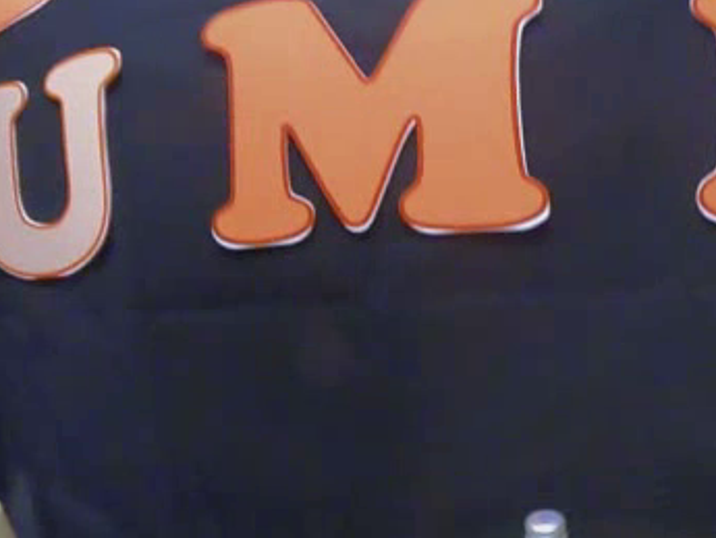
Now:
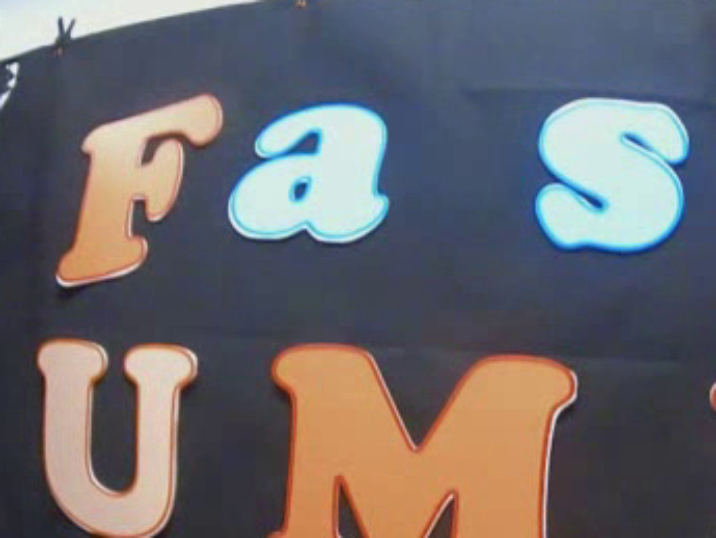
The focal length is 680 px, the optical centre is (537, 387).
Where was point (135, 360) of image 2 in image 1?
[56, 77]
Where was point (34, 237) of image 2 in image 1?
out of view
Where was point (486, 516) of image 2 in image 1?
[455, 140]
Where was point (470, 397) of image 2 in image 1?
[423, 18]
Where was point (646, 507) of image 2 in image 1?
[632, 132]
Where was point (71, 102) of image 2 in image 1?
out of view
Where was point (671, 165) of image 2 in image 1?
out of view
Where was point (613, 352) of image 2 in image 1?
out of view
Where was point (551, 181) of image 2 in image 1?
out of view
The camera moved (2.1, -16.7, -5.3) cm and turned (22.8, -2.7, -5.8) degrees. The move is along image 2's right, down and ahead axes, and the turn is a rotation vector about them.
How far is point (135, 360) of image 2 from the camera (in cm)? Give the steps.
In image 1: (56, 77)
Lens distortion: too large to triangulate
Depth ≈ 79.6 cm
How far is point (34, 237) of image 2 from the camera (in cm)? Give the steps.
In image 1: out of view, so can't triangulate
Depth ≈ 83.6 cm
